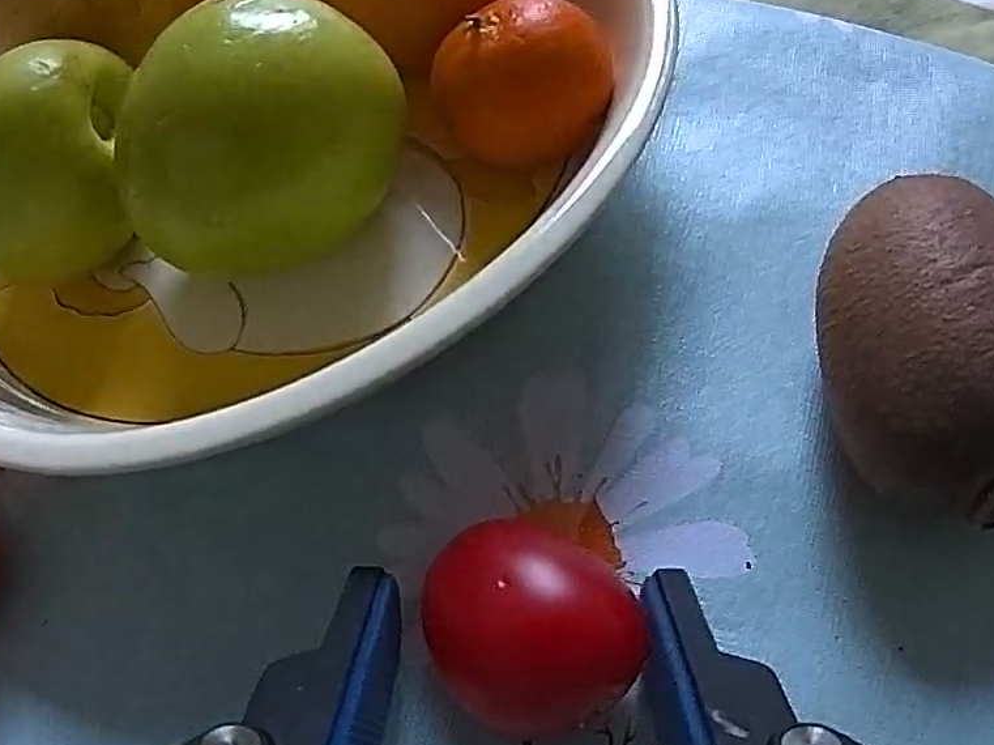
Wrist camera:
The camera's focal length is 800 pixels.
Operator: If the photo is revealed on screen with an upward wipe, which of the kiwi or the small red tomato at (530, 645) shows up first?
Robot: The small red tomato.
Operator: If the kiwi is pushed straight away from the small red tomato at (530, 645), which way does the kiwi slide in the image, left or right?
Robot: Right.
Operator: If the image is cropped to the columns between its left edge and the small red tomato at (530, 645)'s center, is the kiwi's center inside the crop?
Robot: No.
